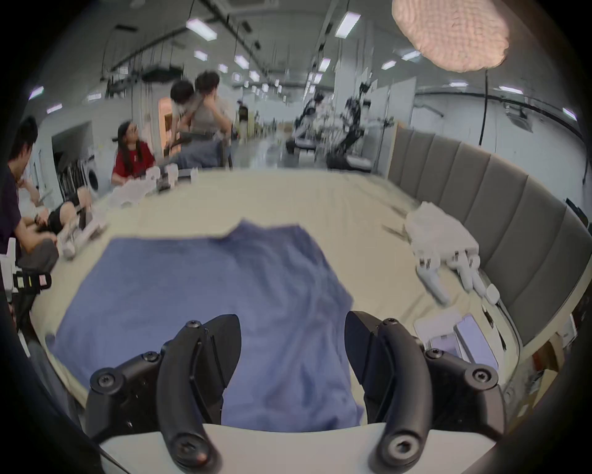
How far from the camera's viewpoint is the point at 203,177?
0.839 m

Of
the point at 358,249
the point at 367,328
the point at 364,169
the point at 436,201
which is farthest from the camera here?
the point at 364,169

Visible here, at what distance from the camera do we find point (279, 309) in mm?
283

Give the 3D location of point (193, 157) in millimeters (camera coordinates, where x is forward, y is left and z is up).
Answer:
(1022, 729, 567)

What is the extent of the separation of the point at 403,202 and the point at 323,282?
0.584m

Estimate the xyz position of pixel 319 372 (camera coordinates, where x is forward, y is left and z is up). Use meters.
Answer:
(0.198, -0.032, -0.188)

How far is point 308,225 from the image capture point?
0.496 meters

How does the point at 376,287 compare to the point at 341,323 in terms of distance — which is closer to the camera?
the point at 341,323

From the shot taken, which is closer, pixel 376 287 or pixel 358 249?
pixel 376 287

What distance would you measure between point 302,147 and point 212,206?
11.670ft

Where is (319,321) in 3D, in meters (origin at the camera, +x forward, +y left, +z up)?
(0.267, -0.038, -0.139)

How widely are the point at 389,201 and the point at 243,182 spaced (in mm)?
662

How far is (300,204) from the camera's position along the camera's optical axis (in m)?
0.598

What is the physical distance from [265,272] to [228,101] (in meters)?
1.617

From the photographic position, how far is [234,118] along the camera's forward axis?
1264 millimetres

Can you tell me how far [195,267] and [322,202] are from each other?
46.4 centimetres

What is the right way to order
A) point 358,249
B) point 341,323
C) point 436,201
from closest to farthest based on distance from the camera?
point 341,323 < point 358,249 < point 436,201

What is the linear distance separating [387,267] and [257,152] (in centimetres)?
447.2

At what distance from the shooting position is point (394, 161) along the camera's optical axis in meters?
0.880

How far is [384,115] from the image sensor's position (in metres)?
2.493

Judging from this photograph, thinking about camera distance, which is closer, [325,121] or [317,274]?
[317,274]

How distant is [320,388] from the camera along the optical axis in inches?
6.96

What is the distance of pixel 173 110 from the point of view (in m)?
1.094
